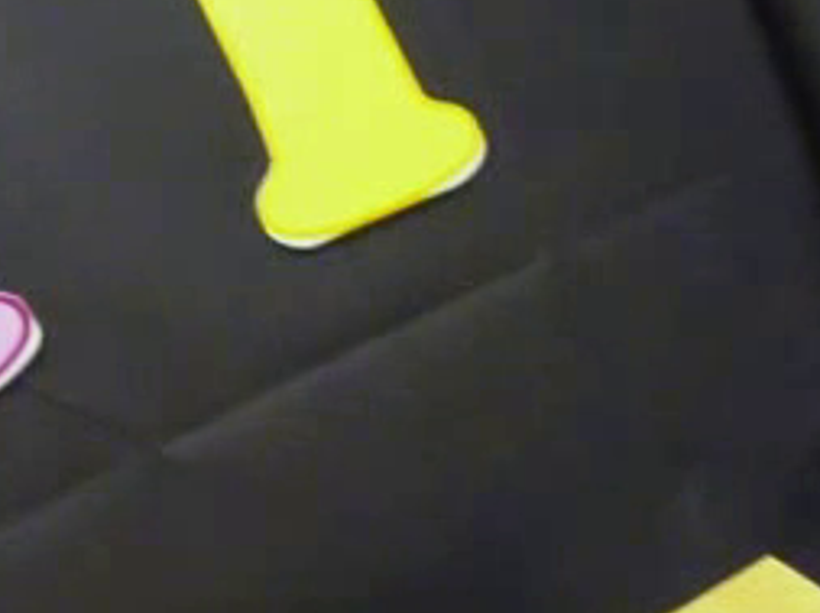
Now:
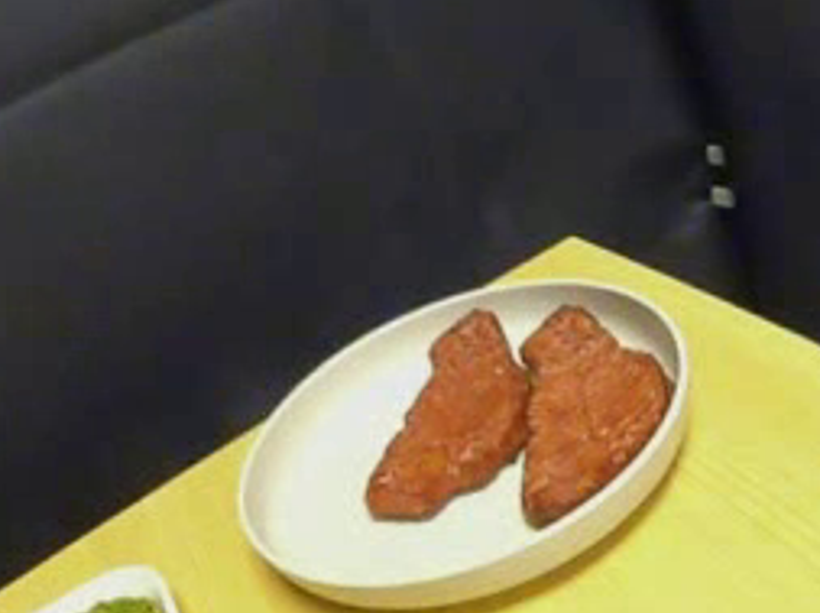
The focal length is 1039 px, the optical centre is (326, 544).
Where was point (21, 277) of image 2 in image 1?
[266, 550]
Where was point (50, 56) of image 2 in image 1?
[298, 343]
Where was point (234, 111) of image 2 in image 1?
[468, 401]
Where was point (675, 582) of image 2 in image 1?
out of view
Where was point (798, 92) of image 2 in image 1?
out of view
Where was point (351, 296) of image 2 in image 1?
[561, 573]
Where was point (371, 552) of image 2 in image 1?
out of view
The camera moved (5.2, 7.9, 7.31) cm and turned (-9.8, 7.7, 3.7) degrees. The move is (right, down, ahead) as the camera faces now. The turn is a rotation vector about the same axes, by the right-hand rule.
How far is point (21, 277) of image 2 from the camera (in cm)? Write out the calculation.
Same point in image 1: (266, 550)
Lens distortion: too large to triangulate
Depth: about 60.4 cm
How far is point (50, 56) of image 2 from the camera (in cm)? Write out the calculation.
Same point in image 1: (298, 343)
Lens distortion: too large to triangulate
Depth: about 55.0 cm
